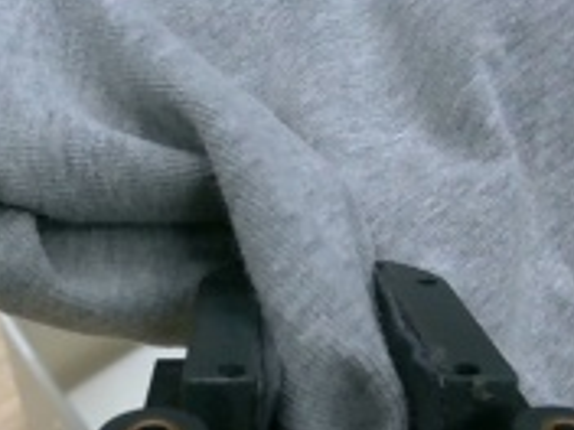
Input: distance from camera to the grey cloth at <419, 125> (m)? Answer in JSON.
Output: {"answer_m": 0.117}
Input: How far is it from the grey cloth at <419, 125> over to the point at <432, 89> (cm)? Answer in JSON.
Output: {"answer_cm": 0.7}
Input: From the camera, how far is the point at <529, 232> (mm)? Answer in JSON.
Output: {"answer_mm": 116}
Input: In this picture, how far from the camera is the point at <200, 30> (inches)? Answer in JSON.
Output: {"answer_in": 4.4}
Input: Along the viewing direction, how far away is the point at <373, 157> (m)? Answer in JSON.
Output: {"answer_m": 0.111}
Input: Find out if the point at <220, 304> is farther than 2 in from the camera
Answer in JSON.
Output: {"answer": true}
